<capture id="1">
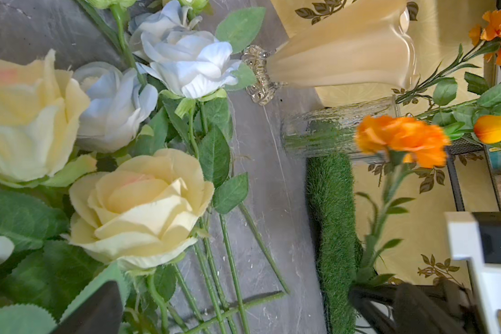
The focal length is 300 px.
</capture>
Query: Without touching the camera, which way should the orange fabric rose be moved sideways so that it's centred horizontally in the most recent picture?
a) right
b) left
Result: b
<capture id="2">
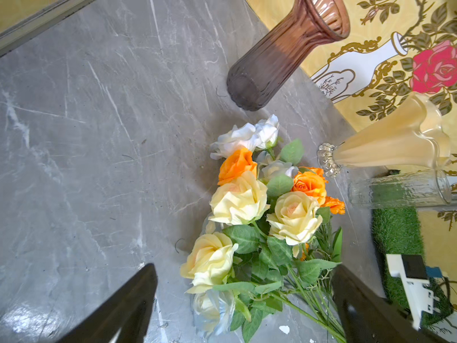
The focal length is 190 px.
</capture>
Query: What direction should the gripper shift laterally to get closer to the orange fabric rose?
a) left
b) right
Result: b
